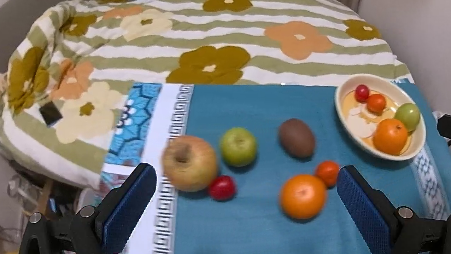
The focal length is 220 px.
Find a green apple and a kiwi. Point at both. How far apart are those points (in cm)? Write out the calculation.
Green apple: at (238, 146), depth ≈ 27.7 cm
Kiwi: at (297, 137), depth ≈ 30.1 cm
Difference in the image plane ≈ 8.2 cm
Depth difference = 30.1 - 27.7 = 2.4 cm
Straight-line distance = √(difference in the image plane² + depth difference²) = √(8.2² + 2.4²) = 8.5 cm
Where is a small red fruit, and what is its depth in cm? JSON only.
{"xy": [222, 187], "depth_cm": 25.8}
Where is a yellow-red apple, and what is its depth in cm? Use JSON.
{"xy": [189, 163], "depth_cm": 24.2}
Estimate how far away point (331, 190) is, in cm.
27.9
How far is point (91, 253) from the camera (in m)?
0.04
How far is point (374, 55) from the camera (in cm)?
80.5
